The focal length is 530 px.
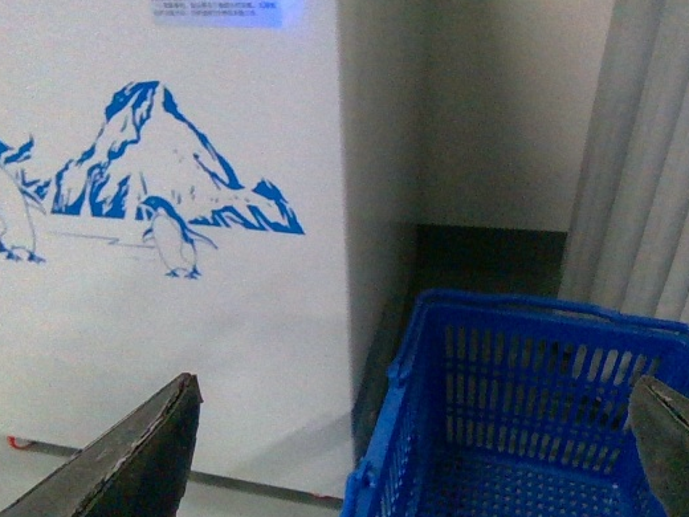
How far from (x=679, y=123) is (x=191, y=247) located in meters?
0.545

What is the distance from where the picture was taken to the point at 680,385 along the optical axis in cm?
49.6

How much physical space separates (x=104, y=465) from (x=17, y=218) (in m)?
0.486

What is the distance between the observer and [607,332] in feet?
1.738

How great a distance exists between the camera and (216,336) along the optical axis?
49.8 cm

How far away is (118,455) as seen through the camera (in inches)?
2.99

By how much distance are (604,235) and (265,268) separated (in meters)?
0.774

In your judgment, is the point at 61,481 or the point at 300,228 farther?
the point at 300,228

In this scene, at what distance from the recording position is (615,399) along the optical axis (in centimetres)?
58.5

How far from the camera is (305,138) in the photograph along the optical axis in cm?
38.9

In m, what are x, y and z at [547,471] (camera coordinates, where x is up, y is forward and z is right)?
(-0.276, 0.662, 0.264)

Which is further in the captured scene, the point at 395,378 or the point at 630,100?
the point at 630,100

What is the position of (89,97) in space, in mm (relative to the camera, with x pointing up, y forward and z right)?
(122, 410, -193)

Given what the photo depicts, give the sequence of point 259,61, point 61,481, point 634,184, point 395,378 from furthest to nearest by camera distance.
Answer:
point 634,184
point 395,378
point 259,61
point 61,481

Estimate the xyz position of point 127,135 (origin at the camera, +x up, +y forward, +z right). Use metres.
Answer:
(0.095, 0.418, -0.168)

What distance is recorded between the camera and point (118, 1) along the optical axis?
0.370 meters

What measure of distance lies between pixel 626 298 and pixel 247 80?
67.5cm

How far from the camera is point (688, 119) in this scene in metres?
0.558

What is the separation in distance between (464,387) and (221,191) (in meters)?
0.402

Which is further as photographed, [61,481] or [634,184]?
[634,184]

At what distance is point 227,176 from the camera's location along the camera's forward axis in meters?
0.416

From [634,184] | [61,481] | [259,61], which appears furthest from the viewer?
[634,184]
